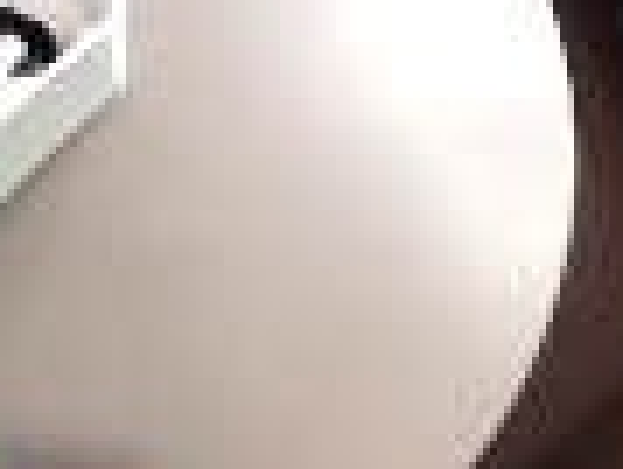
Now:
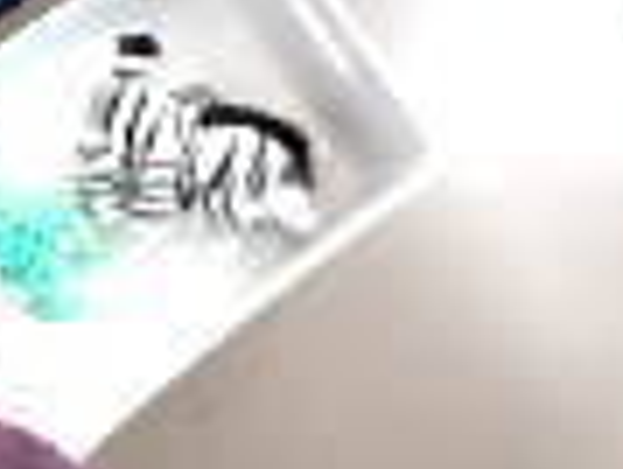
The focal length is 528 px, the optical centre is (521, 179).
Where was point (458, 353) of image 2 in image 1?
[244, 243]
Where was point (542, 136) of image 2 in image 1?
[334, 9]
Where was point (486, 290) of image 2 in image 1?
[272, 174]
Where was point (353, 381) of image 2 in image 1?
[132, 277]
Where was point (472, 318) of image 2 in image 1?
[257, 205]
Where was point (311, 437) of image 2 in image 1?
[96, 338]
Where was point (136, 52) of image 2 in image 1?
out of view
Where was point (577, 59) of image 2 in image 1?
out of view
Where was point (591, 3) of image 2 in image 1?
out of view
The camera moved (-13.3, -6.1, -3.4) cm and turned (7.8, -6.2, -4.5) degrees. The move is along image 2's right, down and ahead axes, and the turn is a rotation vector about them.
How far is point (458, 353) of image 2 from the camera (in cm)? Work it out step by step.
Match in image 1: (244, 243)
Lens distortion: too large to triangulate
Estimated depth ≈ 44.6 cm
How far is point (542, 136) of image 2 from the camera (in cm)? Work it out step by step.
Match in image 1: (334, 9)
Lens distortion: too large to triangulate
Estimated depth ≈ 53.0 cm
